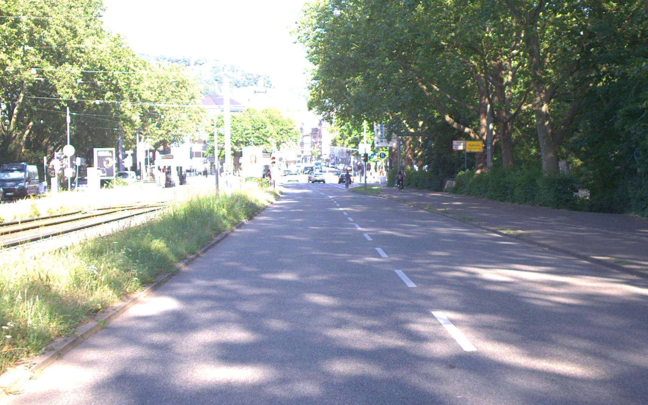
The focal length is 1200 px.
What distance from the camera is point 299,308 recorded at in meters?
13.5

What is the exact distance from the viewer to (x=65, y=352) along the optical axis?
9786mm

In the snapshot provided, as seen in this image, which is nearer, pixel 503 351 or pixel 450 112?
pixel 503 351

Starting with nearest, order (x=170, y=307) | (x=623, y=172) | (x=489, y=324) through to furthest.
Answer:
1. (x=489, y=324)
2. (x=170, y=307)
3. (x=623, y=172)

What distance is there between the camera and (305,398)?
8214mm

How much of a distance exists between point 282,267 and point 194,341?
27.5ft

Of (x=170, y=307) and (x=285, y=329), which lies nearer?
(x=285, y=329)

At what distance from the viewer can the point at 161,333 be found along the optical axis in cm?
1140

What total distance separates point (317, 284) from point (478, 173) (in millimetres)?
58310

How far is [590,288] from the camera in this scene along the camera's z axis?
1609cm

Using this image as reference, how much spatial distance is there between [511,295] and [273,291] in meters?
3.05

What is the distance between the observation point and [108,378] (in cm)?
897

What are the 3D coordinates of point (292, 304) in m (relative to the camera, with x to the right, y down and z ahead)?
(-0.37, 1.18, 14.03)

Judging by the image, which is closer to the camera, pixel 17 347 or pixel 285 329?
pixel 17 347

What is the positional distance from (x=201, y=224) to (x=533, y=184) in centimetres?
3030

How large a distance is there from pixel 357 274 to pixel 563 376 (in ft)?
29.8

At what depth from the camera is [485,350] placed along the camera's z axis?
34.1 ft

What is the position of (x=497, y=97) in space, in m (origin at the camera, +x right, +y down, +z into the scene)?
(10.01, -6.04, 69.31)

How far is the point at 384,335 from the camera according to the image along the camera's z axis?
11288 millimetres

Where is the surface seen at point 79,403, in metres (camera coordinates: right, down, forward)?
(-1.63, 1.32, 7.97)

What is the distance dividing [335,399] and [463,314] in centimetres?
509

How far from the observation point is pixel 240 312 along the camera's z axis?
13.1m

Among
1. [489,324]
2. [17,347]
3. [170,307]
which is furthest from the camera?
[170,307]
